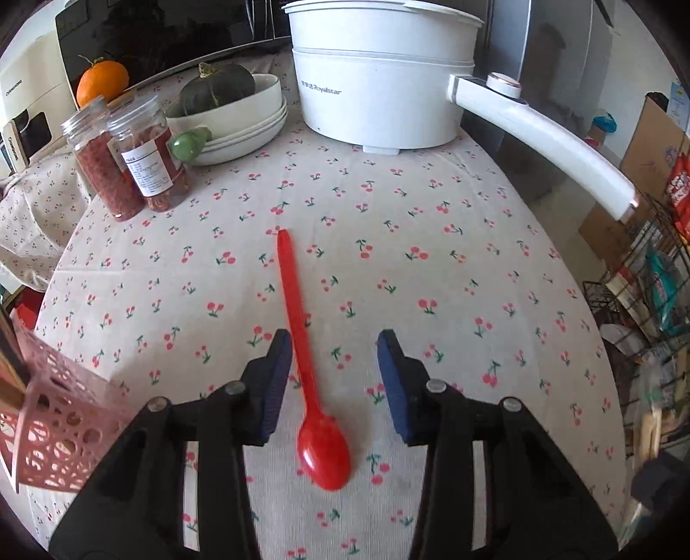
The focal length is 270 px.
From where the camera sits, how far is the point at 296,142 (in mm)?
299

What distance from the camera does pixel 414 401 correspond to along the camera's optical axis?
71 millimetres

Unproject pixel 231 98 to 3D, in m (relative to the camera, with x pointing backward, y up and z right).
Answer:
(-0.239, 0.197, -0.116)

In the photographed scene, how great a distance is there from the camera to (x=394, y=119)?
235 millimetres

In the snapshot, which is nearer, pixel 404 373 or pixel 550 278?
pixel 404 373

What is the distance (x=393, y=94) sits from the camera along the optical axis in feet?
0.69

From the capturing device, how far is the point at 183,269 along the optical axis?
0.20 meters

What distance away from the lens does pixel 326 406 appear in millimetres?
137

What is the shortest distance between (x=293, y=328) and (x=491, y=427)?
0.426ft

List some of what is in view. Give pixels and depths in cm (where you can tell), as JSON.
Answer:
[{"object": "cherry-print tablecloth", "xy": [453, 267], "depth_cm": 18.9}, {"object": "long handle", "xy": [544, 138], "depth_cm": 15.0}, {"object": "squash", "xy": [219, 88], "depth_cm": 22.8}, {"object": "orange", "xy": [102, 82]}, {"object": "red plastic spoon", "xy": [302, 345], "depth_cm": 15.9}, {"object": "pink utensil basket", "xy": [48, 427]}]

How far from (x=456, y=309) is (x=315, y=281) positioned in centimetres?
10.1

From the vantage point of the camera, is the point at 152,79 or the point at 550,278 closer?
the point at 550,278

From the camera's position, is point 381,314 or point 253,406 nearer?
point 253,406

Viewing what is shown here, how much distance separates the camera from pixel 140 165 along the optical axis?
18.8 centimetres

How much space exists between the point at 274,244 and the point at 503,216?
218 mm

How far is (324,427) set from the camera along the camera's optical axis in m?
0.12

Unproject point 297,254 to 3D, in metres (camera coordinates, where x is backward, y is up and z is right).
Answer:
(-0.200, 0.012, -0.027)

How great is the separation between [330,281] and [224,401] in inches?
4.96
